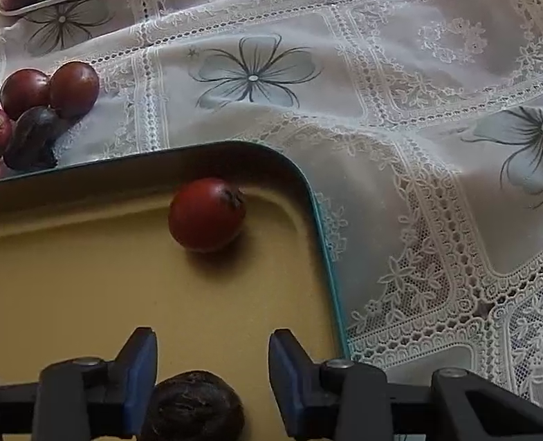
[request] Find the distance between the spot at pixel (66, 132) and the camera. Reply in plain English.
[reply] Seen from the camera, the spot at pixel (66, 132) lies at a depth of 31.8 cm.
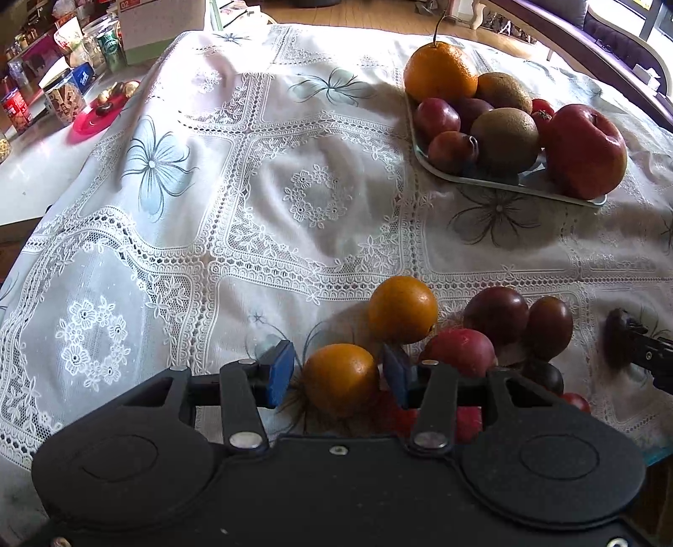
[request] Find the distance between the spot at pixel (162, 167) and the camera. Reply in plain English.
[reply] Seen from the camera, the spot at pixel (162, 167) lies at a depth of 18.5 cm.
